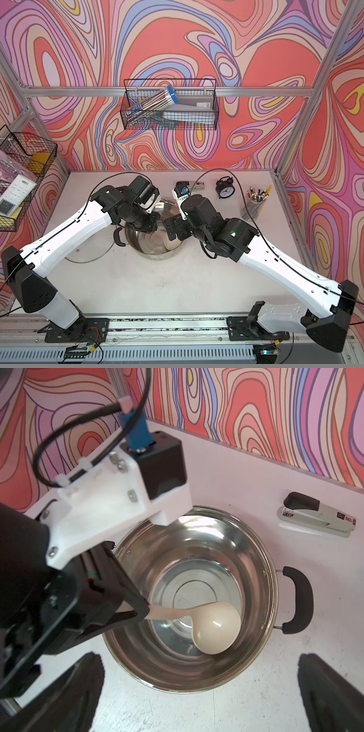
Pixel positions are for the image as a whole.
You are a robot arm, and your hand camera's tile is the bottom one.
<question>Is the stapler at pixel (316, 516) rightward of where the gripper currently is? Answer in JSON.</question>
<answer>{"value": true}</answer>
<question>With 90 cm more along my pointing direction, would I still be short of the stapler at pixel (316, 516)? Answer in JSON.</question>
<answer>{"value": false}</answer>
